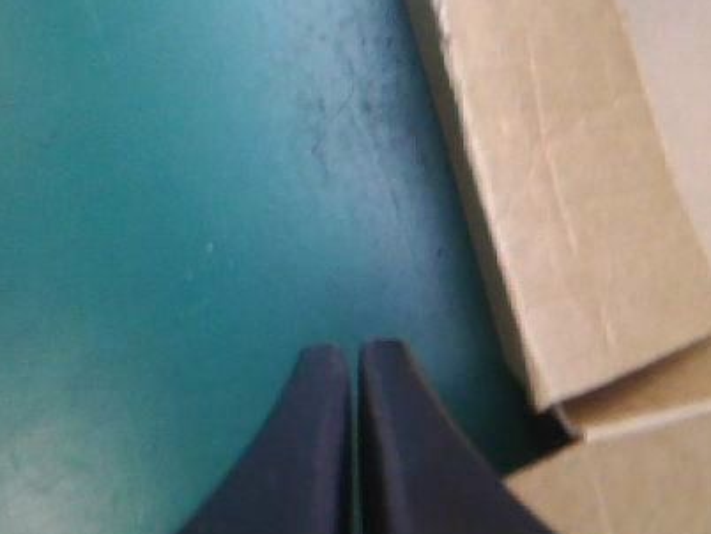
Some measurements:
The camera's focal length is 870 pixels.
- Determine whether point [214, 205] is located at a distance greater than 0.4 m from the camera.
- No
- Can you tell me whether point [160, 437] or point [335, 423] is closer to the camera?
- Point [335, 423]
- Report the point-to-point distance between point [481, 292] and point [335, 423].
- About 0.25 m
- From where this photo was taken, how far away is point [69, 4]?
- About 0.35 m
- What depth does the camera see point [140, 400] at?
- About 0.34 m
